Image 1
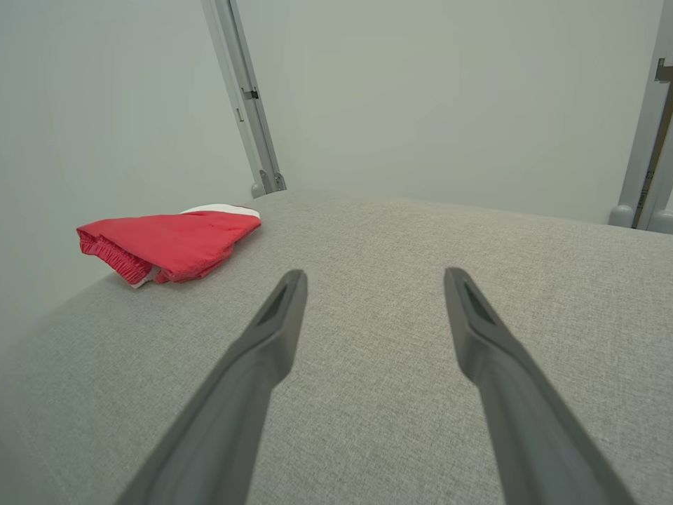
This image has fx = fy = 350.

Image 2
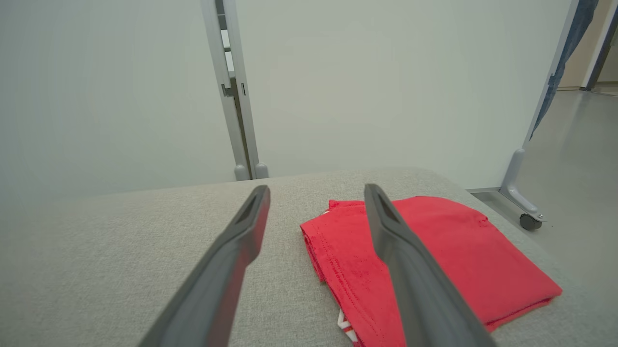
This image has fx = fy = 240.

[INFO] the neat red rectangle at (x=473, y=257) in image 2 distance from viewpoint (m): 0.24
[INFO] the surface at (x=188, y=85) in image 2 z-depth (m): 0.69
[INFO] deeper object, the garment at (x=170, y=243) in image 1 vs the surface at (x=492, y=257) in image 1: garment at (x=170, y=243) in image 1
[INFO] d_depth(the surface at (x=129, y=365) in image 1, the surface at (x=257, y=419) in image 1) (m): 0.25
